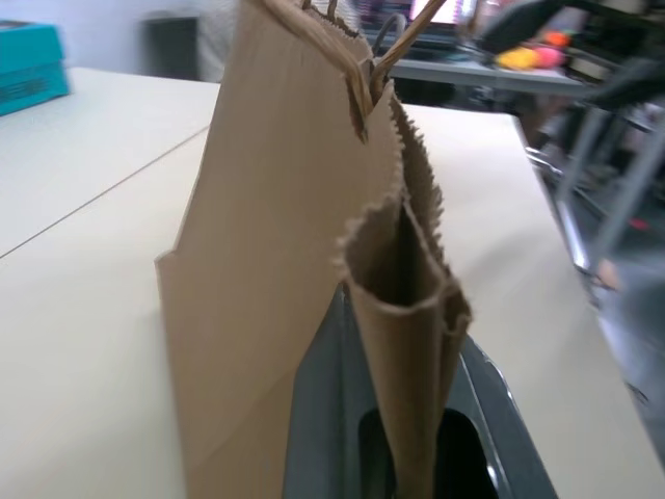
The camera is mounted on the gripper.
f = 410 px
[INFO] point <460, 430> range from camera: 6.1 cm.
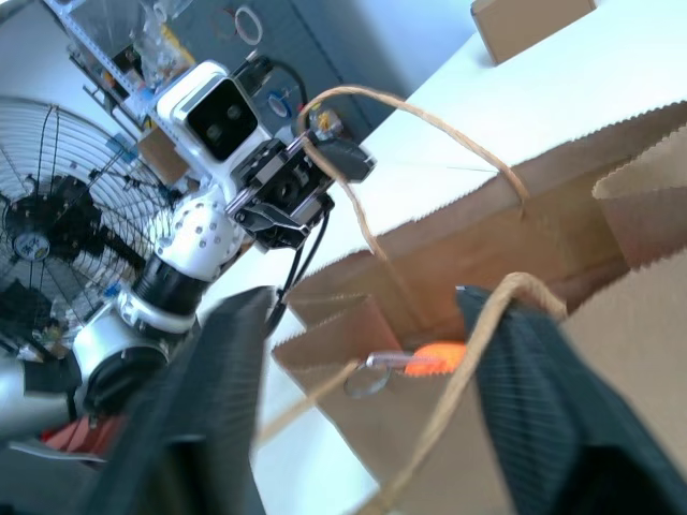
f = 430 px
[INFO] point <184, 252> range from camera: 32.5 cm.
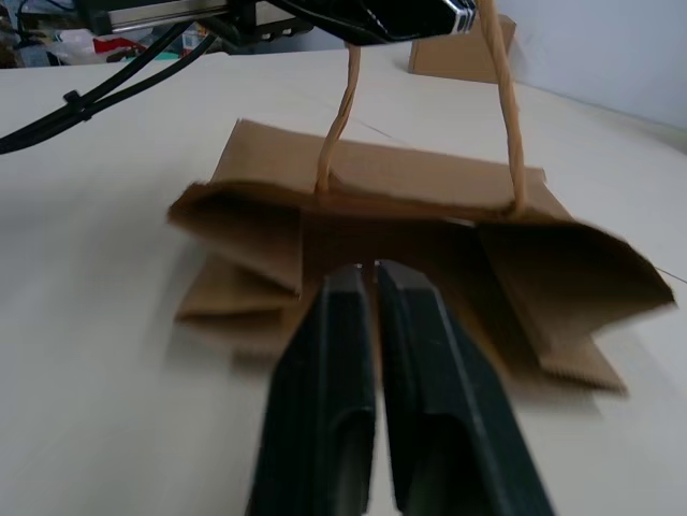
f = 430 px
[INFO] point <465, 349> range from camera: 6.6 cm.
